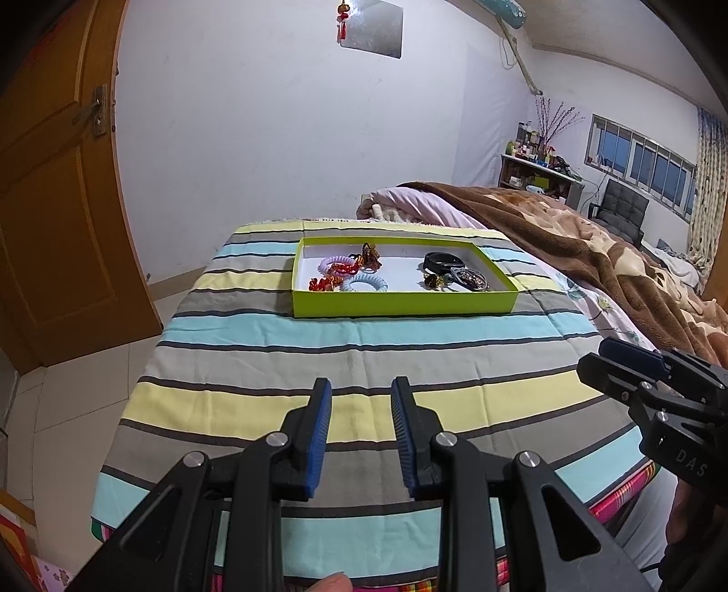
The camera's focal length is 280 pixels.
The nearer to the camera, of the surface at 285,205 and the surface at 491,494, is the surface at 491,494.
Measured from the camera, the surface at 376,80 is 113.5 cm away.
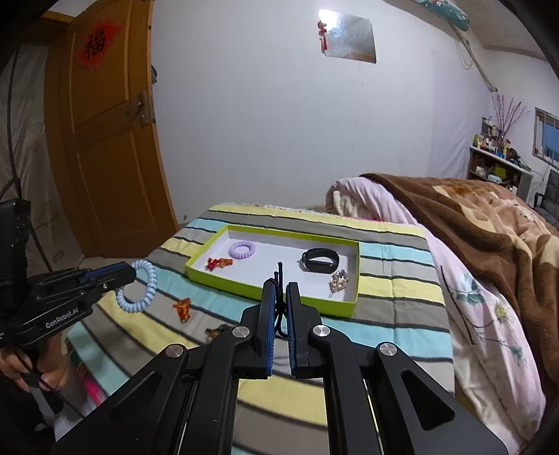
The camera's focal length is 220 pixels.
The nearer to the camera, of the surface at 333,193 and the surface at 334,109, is the surface at 333,193.
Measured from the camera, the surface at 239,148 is 129.6 cm away.
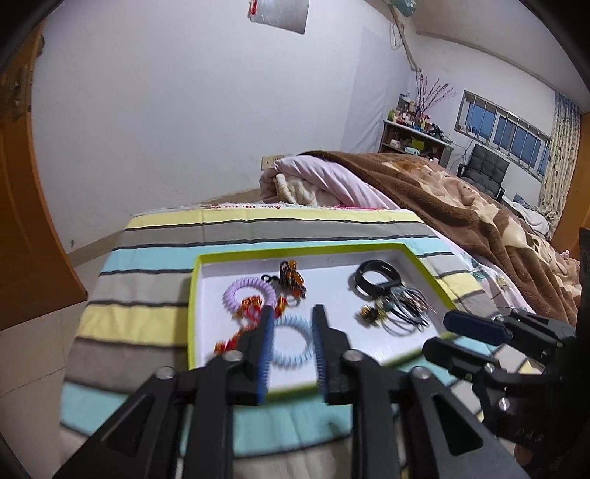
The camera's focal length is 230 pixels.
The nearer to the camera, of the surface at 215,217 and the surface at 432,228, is the surface at 215,217.
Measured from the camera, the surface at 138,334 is 17.6 cm away.
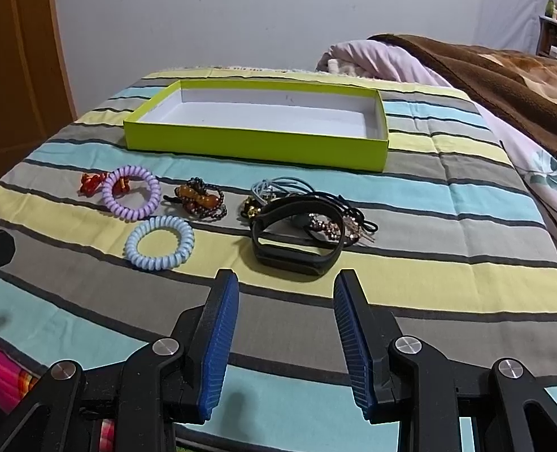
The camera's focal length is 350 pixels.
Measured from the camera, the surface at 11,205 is 28.6 cm away.
